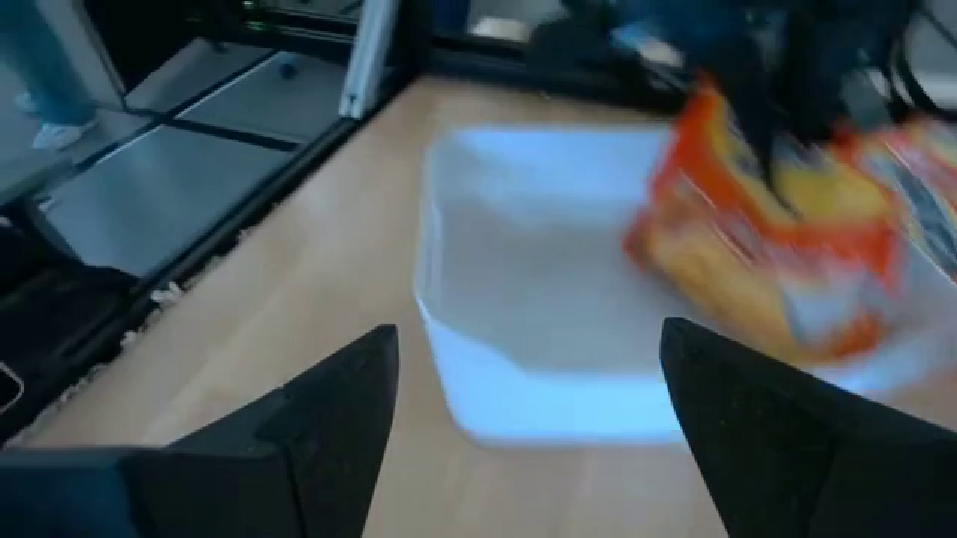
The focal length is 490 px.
gripper advance to level with the white tray at 524,292:
16 centimetres
the orange Maruchan packet at 770,224 left/right of gripper:
right
fingertip advance needed to reach the orange Maruchan packet at 770,224:
12 centimetres
